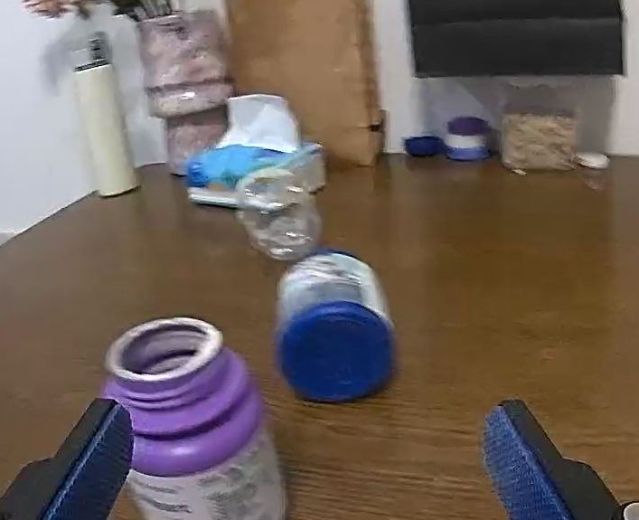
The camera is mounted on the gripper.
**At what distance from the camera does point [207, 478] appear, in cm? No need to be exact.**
19 cm

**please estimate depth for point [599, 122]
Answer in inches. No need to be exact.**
27 in

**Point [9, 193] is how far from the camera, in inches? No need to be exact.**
44 in

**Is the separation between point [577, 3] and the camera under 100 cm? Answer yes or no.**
Yes

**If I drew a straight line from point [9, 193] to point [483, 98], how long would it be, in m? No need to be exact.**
1.01 m

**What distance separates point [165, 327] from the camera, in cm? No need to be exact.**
21 cm

